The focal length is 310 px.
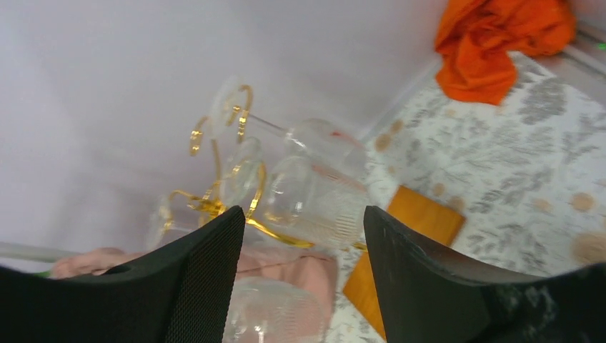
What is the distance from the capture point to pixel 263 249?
1.689 feet

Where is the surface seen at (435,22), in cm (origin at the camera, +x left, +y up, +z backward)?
(-22.2, 26.1, -52.4)

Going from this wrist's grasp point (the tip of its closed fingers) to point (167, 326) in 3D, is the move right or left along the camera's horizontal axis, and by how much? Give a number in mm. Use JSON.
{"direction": "left", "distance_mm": 30}

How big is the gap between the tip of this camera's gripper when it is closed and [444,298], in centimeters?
9.0

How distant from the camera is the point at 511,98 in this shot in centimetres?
43.7

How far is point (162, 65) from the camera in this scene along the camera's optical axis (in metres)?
0.482

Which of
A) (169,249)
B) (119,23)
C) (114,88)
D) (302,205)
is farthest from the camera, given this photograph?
(114,88)

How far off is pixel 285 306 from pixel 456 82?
17.15 inches

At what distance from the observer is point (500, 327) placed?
0.051 meters

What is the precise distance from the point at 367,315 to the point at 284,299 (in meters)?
0.259

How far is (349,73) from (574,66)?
31.8cm

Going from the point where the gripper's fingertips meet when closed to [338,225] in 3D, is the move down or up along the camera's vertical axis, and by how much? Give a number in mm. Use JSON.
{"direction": "down", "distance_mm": 27}

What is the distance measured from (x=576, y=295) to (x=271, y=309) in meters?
0.254

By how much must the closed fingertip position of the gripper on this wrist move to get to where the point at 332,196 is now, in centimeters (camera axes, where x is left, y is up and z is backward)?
(-2.5, 0.0, -12.6)

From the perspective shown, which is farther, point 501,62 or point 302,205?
point 501,62

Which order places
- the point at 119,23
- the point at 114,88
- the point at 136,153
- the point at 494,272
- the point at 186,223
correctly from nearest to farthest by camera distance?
the point at 494,272 → the point at 119,23 → the point at 114,88 → the point at 136,153 → the point at 186,223

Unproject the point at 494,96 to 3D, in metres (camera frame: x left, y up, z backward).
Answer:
(-0.278, 0.115, -0.451)

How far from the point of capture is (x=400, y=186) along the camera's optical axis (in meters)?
0.516

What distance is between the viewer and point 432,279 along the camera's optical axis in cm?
7.0

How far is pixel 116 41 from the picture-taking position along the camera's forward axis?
1.463 feet

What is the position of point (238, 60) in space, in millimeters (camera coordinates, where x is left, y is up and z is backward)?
(110, 187, -501)

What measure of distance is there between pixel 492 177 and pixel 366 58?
28.6cm

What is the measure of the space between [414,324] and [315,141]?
0.268 metres

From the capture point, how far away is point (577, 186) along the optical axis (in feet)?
1.136

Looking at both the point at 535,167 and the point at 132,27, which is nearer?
the point at 535,167

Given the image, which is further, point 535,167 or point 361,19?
point 361,19

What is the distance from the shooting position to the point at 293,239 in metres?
0.274
